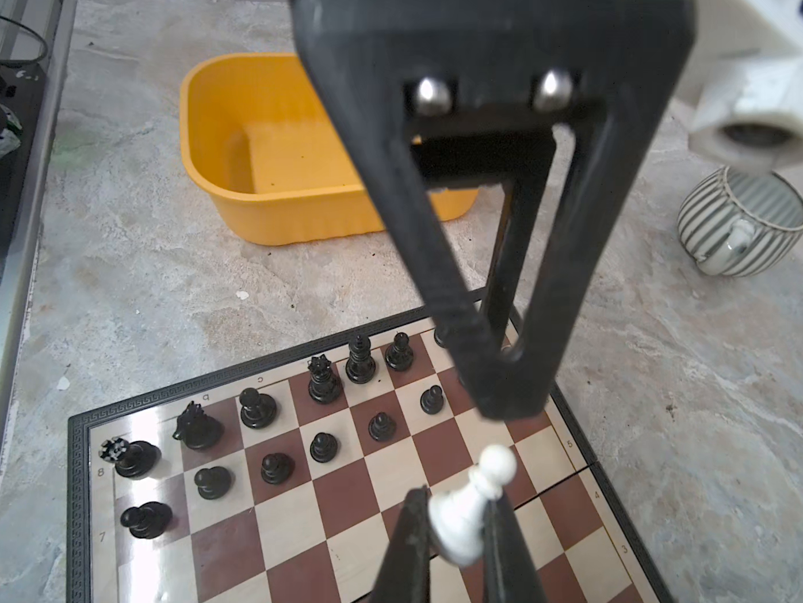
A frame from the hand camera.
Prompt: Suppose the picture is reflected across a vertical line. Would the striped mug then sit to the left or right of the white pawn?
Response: left

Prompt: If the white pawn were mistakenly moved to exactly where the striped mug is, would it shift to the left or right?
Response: right

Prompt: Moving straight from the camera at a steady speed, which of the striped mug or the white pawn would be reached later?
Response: the striped mug

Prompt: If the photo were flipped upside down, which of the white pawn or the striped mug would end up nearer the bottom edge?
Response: the striped mug

